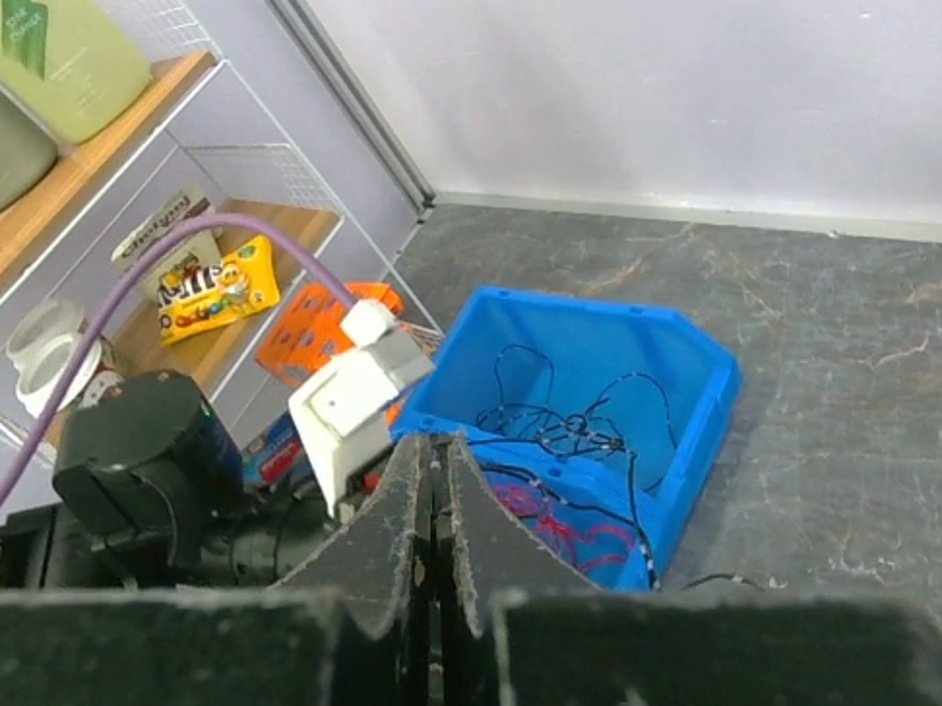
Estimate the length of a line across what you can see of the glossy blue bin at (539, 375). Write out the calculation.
Physical size ≈ 25.1 cm
Opposite edges: (452, 328), (710, 465)
Apparent size = sqrt((710 - 452)^2 + (465 - 328)^2) = 292 px
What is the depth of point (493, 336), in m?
0.723
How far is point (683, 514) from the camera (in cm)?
57.4
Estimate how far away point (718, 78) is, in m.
0.665
